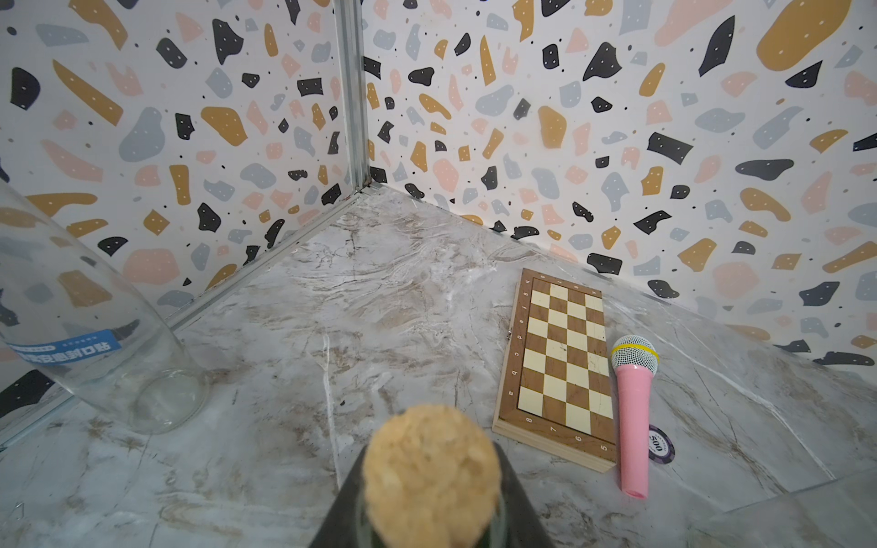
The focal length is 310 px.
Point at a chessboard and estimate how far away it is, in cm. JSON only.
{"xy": [555, 413], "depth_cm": 32.6}
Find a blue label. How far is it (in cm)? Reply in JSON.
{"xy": [83, 347], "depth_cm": 21.2}
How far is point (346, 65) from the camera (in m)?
0.544
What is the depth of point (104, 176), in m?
0.340
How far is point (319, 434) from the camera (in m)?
0.321
